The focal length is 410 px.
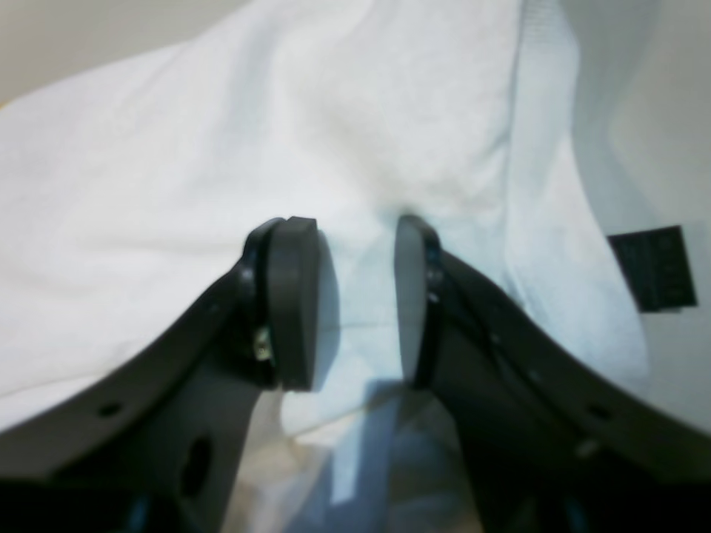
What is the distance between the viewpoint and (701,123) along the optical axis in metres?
0.11

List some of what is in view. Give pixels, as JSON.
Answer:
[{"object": "small dark tag", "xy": [652, 269]}]

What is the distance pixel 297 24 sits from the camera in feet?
0.45

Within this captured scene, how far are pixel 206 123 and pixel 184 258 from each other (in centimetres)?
4.5

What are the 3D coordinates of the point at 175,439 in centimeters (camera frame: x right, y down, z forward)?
(-2.8, 2.7, 6.4)

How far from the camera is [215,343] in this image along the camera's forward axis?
0.253 ft

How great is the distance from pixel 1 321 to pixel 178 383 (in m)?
0.12

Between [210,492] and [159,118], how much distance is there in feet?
0.39

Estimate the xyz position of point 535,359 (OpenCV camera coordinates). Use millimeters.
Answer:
(30, 15, 65)

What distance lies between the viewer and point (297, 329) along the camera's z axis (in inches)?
3.69

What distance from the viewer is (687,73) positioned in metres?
0.11

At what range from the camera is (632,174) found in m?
0.11

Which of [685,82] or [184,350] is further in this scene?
[685,82]

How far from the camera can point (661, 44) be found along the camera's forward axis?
11.5 centimetres

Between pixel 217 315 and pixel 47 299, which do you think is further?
pixel 47 299

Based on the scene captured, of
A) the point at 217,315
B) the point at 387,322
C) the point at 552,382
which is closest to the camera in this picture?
the point at 552,382

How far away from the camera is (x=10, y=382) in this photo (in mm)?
142

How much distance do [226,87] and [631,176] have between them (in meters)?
0.13
